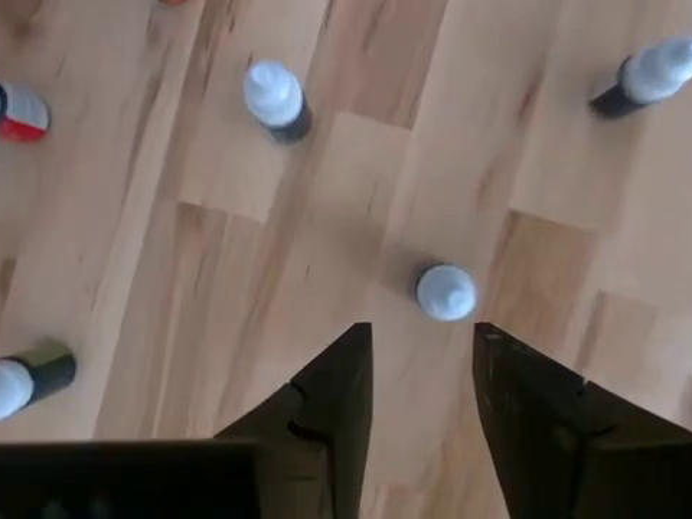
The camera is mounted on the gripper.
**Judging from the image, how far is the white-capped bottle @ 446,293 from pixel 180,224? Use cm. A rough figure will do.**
That's roughly 10 cm.

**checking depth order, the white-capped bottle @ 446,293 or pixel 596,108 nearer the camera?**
The white-capped bottle @ 446,293 is the nearer one.

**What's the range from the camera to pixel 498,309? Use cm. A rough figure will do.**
Pixel 498,309 sits about 18 cm away.

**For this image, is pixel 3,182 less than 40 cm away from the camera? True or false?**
True

